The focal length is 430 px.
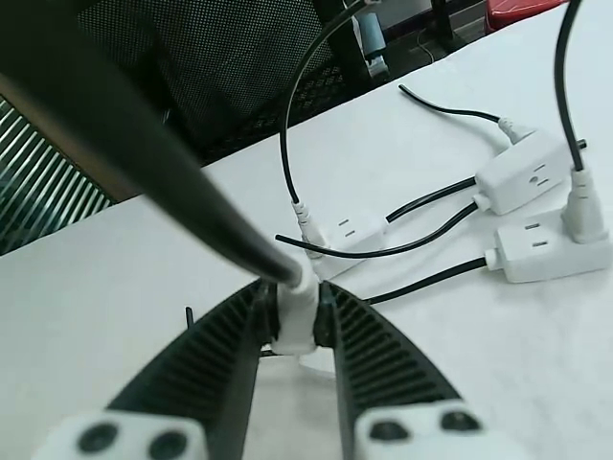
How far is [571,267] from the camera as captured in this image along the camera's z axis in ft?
0.711

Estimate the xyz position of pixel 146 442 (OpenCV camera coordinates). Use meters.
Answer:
(-0.027, 0.035, 0.071)

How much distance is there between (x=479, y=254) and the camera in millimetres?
255

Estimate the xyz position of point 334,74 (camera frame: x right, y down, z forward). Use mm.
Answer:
(36, -265, 736)

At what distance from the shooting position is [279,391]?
0.246m

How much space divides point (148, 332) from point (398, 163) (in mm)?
231

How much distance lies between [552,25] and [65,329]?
19.58 inches

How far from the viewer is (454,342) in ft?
0.738

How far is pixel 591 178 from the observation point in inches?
7.51

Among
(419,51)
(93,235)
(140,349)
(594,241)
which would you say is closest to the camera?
(594,241)

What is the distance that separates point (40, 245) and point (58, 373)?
0.752 ft

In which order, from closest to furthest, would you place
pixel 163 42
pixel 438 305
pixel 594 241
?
1. pixel 594 241
2. pixel 438 305
3. pixel 163 42

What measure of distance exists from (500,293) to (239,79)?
58.1cm

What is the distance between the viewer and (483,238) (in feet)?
0.859

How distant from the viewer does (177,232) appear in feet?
1.324

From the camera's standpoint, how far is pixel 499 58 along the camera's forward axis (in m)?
0.379

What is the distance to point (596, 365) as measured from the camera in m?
0.192

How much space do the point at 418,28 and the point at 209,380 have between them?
7.403 feet

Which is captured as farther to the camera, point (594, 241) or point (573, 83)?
point (573, 83)

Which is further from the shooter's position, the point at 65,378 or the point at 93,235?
the point at 93,235

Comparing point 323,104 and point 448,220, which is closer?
point 448,220

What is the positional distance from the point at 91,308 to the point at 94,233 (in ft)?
0.402

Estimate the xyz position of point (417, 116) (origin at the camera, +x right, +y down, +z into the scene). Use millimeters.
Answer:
(89, -98, 373)
